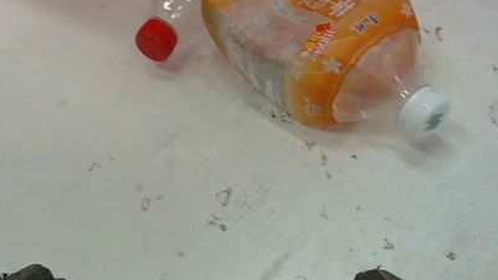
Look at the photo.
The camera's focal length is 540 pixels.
Question: Smaller in real life: the red cap seen at (155, 36) or the orange label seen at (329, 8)?
Answer: The red cap

Question: To put the orange label where the red cap seen at (155, 36) is, should it go right or left in the photo?
Answer: Left

